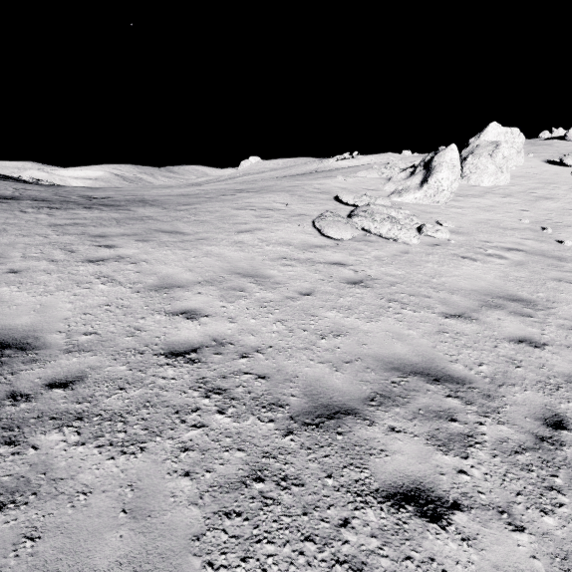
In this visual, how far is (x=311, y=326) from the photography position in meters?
5.41

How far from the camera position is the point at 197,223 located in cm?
1084

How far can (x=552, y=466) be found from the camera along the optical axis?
324 cm

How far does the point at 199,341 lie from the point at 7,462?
2.37 meters

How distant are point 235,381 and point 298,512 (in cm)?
174

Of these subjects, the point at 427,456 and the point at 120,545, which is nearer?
the point at 120,545

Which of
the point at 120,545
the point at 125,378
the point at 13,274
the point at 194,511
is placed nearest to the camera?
the point at 120,545

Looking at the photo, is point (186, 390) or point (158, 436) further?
point (186, 390)

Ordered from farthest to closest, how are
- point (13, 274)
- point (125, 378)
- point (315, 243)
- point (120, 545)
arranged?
1. point (315, 243)
2. point (13, 274)
3. point (125, 378)
4. point (120, 545)

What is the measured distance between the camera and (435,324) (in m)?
5.76

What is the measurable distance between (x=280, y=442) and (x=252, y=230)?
7.51m

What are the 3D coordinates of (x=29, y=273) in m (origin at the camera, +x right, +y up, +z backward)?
(-5.10, 0.26, -6.51)

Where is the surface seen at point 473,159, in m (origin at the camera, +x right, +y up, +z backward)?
(9.67, 6.51, -15.90)

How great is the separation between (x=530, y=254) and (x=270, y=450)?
410 inches

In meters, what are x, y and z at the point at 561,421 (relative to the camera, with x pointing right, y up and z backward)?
(3.37, -1.64, -3.85)

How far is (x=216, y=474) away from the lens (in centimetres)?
290

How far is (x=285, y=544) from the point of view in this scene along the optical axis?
2.42 metres

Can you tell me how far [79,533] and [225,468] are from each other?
3.62ft

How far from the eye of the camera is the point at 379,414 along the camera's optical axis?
3.69 m

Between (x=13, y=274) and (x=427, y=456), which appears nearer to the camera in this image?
(x=427, y=456)

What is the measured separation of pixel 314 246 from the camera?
9.03 meters

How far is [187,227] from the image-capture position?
10.4 m

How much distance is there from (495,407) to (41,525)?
184 inches
